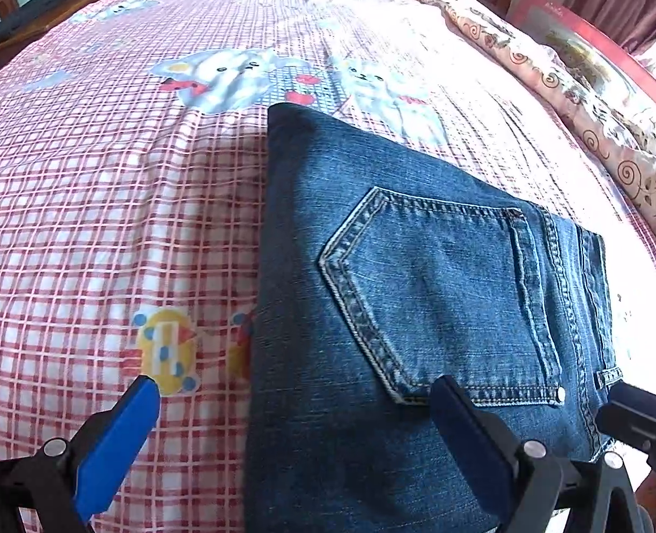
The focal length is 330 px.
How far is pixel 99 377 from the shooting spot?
0.381 feet

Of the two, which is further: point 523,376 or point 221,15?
point 221,15

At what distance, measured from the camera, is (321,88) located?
11.33 inches

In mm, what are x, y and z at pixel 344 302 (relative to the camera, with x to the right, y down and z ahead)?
(6, 14, 127)

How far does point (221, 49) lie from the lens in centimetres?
30.1

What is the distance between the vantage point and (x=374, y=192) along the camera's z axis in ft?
0.524

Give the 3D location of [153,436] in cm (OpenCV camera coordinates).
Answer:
(-7.3, 7.2, 11.3)

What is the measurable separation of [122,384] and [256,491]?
76 mm

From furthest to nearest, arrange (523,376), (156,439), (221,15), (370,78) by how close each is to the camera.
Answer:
(221,15), (370,78), (523,376), (156,439)

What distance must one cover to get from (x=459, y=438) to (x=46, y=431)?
0.555 ft

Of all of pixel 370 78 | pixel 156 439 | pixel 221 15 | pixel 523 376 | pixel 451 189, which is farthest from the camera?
pixel 221 15

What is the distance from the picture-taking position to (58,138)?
0.179 metres

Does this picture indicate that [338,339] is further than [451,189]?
No

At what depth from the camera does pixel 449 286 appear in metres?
0.150

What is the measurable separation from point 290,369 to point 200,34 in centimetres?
41.8

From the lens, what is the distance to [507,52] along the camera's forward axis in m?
0.619

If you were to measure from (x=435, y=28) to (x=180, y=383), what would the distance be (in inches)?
36.49

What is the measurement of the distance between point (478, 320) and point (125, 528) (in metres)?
0.187

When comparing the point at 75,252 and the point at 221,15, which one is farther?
the point at 221,15

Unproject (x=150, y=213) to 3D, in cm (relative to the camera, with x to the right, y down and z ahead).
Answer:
(-9.7, -3.1, 16.4)

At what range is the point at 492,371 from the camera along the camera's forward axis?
0.135 meters

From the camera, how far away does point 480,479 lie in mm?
69

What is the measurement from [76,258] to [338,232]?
0.138m
